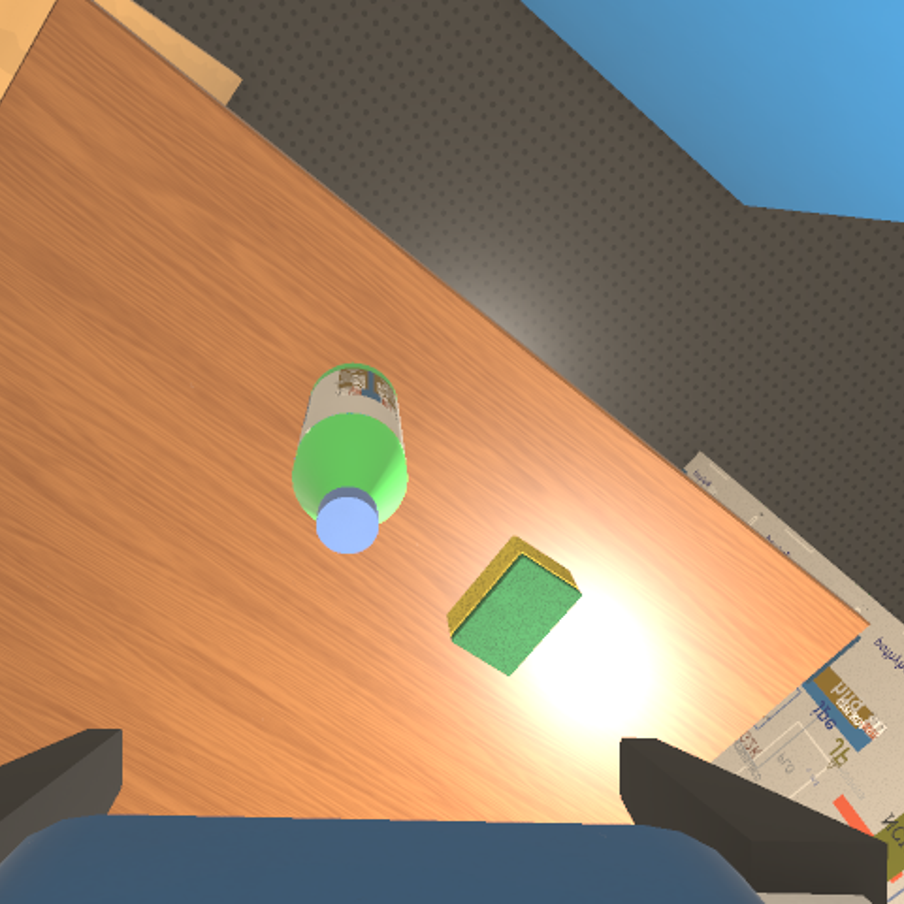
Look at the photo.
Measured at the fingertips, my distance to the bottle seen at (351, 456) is 27.0cm.
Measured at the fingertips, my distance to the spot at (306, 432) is 31.5cm.
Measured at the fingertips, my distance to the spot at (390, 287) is 42.7cm.
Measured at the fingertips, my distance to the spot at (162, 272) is 44.9cm.
